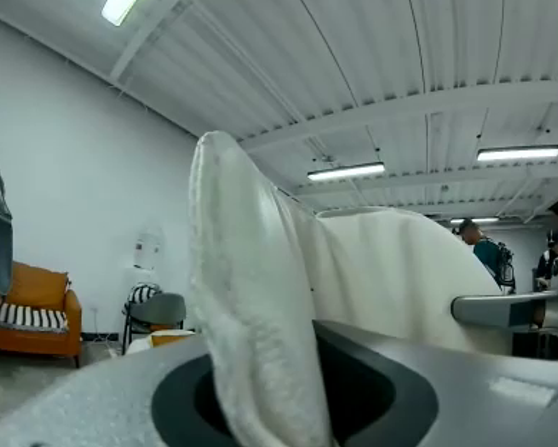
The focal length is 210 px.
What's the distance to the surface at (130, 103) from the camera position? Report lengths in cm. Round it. Somewhere near 202 cm.
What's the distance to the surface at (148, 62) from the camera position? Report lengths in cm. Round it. Somewhere near 172 cm.
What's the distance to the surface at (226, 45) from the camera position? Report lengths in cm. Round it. Somewhere near 154 cm.
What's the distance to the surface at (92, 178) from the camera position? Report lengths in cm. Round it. Somewhere near 175 cm.
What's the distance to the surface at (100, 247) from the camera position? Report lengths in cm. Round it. Somewhere near 182 cm.
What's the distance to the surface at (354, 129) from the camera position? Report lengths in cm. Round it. Somewhere near 247 cm.
